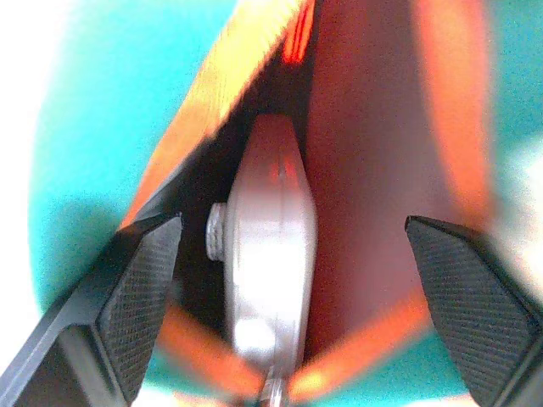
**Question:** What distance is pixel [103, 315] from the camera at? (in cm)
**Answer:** Looks like 6 cm.

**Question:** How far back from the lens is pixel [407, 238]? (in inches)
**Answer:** 4 in, roughly.

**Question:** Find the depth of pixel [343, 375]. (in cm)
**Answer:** The camera is 10 cm from pixel [343, 375].

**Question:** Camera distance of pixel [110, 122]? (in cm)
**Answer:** I'd say 7 cm.

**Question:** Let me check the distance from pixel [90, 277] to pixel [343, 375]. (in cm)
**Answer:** The distance is about 7 cm.

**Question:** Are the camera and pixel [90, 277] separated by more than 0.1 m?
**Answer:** No.

